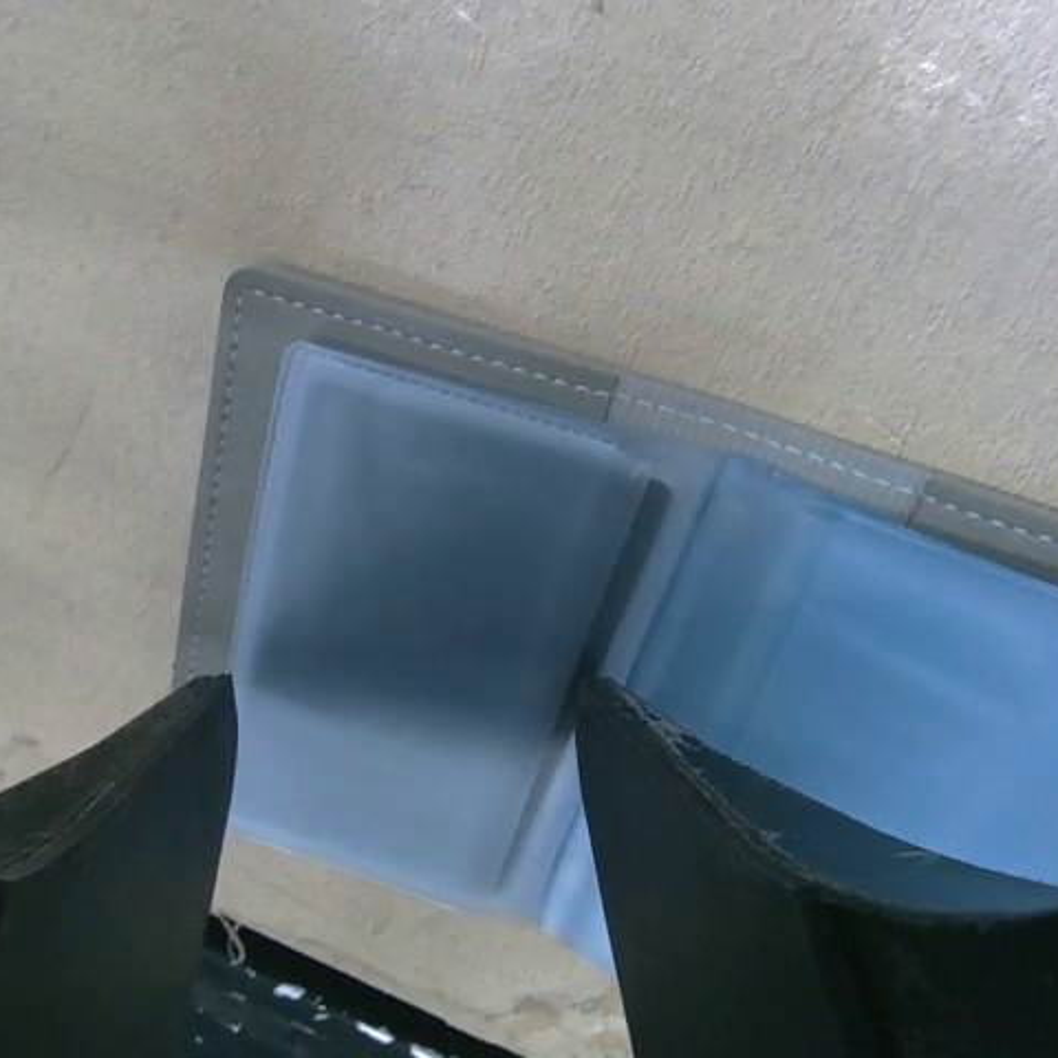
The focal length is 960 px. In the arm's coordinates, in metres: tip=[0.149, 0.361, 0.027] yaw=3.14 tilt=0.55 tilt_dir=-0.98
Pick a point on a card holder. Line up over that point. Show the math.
Card holder: pixel (446, 508)
Going straight down, the gripper lands at: (412, 696)
Gap right in the image ≈ 0.005 m
Gap up in the image ≈ 0.032 m
Image right, in the arm's axes = (cos(yaw), sin(yaw)) = (cos(3.14), sin(3.14)) = (-1.000, 0.002)
Image up, in the arm's axes = (-sin(yaw), cos(yaw)) = (-0.002, -1.000)
Move = gap right × image right + gap up × image up = 0.005 × (-1.000, 0.002) + 0.032 × (-0.002, -1.000) = (-0.005, -0.032) m
Goal = tip + move = (0.149, 0.361) + (-0.005, -0.032) = (0.144, 0.329) m
Length of the move = √((-0.005)² + (-0.032)²) = 0.032 m
Lined up before the move (within 0.02 m)? 0.032 ≥ 0.02, so no
